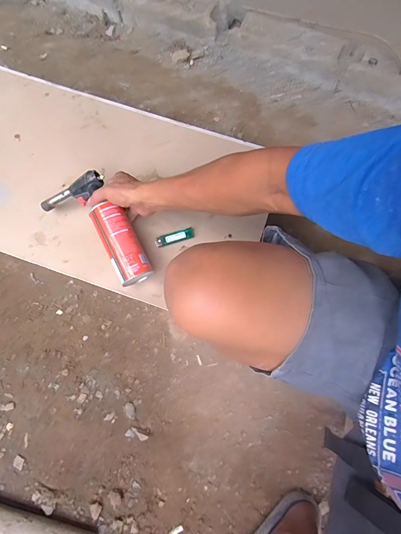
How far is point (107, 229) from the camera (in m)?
0.604
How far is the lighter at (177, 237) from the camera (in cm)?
68.7
